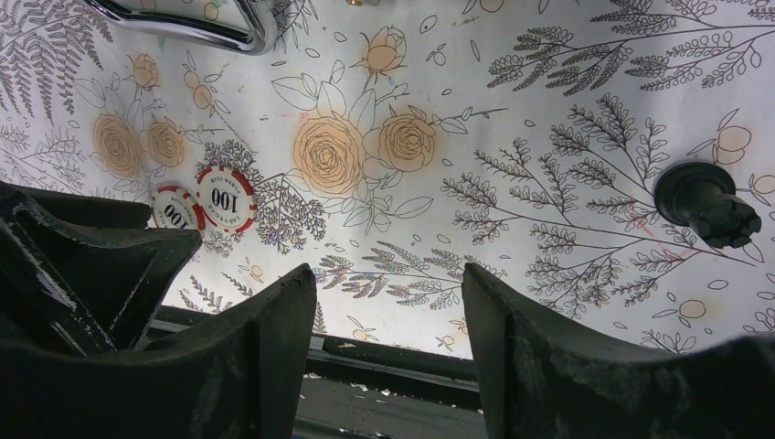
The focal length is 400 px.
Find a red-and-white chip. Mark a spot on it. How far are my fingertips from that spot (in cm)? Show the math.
Where the fingertips would meet: at (389, 272), depth ≈ 14.9 cm
Red-and-white chip: at (224, 194), depth ≈ 22.2 cm
Forward = object depth − fingertip depth = 22.2 − 14.9 = 7.3 cm
Right of the fingertips ≈ -9.3 cm
Down from the fingertips ≈ -3.5 cm
Straight-line distance = √(forward² + right² + down²) = √(7.3² + (-9.3)² + (-3.5)²) = 12.3 cm
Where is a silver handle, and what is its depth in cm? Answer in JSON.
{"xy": [254, 43], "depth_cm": 17.3}
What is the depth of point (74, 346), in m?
0.155
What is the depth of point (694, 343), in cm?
16.6
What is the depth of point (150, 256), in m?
0.196
